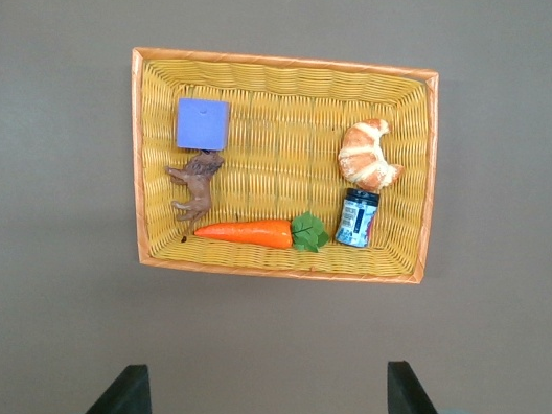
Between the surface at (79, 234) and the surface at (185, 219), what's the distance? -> 0.16 m.
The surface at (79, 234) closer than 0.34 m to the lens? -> No.
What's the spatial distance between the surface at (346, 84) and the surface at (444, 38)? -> 0.16 m.
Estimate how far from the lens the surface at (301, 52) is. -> 0.57 m.
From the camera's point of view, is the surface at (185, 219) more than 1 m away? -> No.
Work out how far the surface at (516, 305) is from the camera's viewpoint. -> 0.60 m.
